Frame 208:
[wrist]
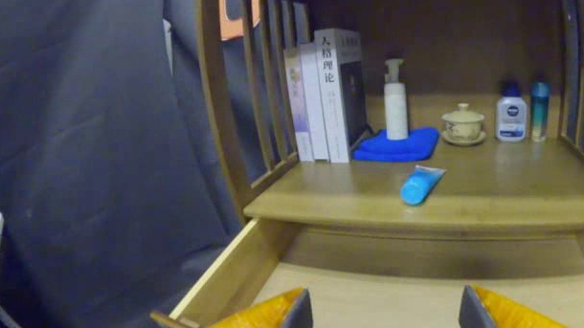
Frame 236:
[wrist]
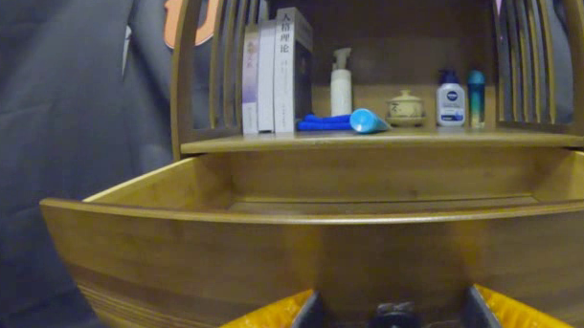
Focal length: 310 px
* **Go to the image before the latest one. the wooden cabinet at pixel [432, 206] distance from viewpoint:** 0.342 m
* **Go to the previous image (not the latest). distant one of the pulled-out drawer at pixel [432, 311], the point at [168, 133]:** The point at [168, 133]
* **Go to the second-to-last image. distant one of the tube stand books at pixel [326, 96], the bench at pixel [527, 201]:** The tube stand books
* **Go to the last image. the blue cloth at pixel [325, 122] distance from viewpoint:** 0.542 m
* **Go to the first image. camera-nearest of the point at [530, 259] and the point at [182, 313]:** The point at [182, 313]
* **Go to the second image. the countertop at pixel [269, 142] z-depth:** 0.366 m
